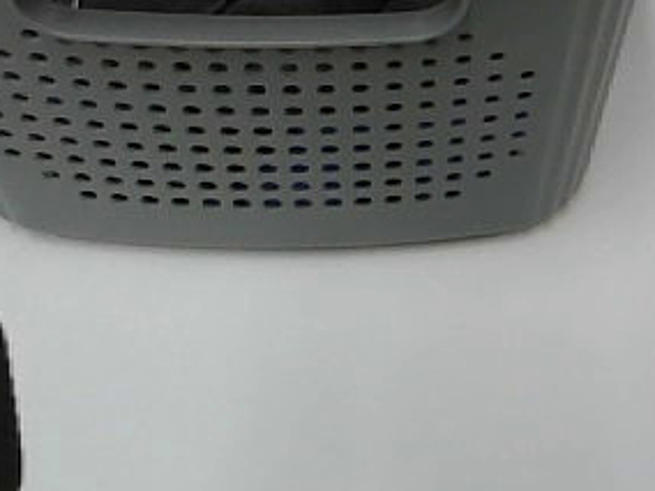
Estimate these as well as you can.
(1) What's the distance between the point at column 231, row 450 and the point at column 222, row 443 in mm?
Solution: 4 mm.
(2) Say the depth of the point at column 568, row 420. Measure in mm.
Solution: 380 mm.
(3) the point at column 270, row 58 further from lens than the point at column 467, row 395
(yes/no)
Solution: No.
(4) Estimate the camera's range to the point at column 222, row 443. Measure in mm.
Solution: 382 mm.
